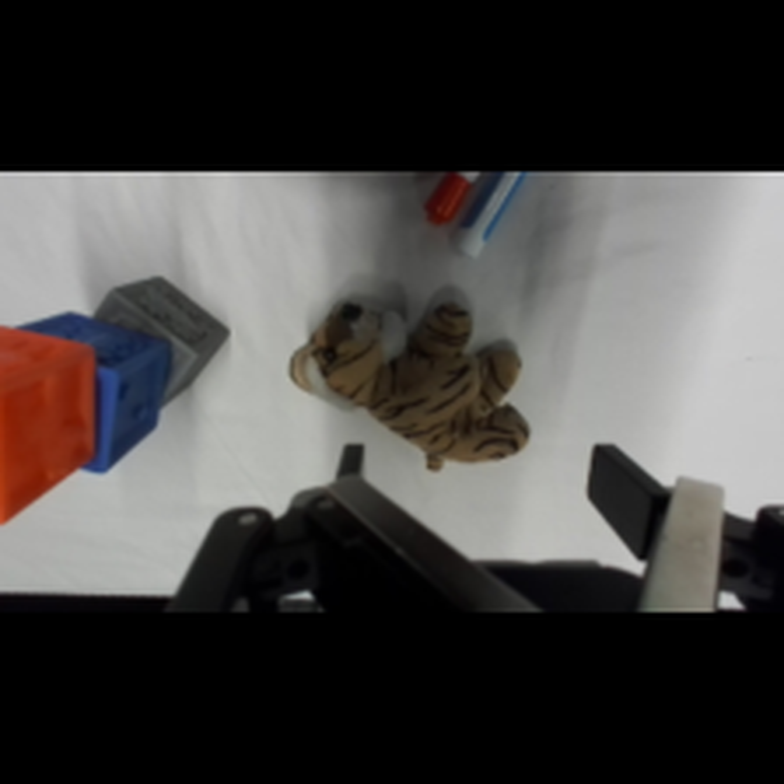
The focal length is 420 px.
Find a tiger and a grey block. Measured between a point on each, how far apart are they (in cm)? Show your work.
Tiger: pixel (446, 400), depth ~ 24.8 cm
Grey block: pixel (152, 306), depth ~ 24.1 cm
Offset in the image plane ~ 17.7 cm
Depth offset = 24.8 - 24.1 = 0.7 cm
Distance = sqrt(offset in the image plane**2 + depth offset**2) = sqrt(17.7**2 + 0.7**2) = 17.7 cm
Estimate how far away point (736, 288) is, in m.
0.274
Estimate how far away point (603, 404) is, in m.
0.304
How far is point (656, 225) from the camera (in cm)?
26.0
